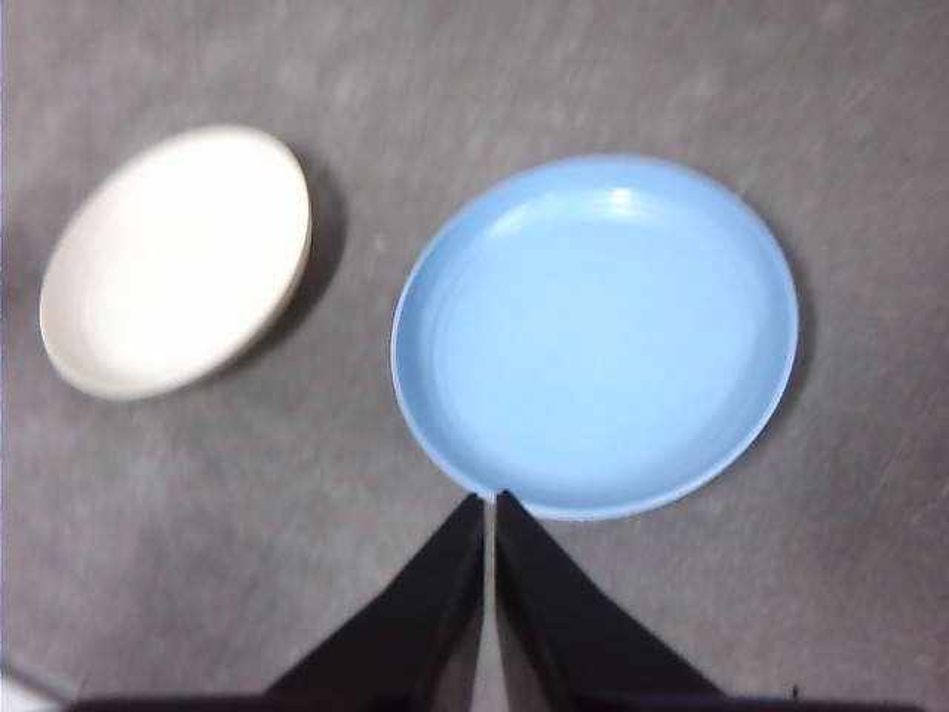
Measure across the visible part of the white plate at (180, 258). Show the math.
True span ≈ 19.6 cm
Edge pixels: (63, 376), (288, 152)
Apparent span = √((288 − 63)² + (376 − 152)²) = 317 px
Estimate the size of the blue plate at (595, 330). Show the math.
True span ≈ 19.6 cm
Edge pixels: (392, 337), (795, 337)
Apparent span = 795 − 392 = 403 px
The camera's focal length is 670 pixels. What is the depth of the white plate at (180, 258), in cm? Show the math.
Depth = focal length × true span ÷ apparent span = 670 × 19.6 ÷ 317 = 41.4 cm
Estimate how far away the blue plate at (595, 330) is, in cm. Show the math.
Depth = focal length × true span ÷ apparent span = 670 × 19.6 ÷ 403 = 32.6 cm
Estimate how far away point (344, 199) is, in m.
0.445
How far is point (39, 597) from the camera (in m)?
0.381
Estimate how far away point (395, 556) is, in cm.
33.5
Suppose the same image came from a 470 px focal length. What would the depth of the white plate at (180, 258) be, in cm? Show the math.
Depth = focal length × true span ÷ apparent span = 470 × 19.6 ÷ 317 = 29.1 cm
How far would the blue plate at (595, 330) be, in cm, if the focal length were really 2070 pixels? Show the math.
Depth = focal length × true span ÷ apparent span = 2070 × 19.6 ÷ 403 = 100.7 cm
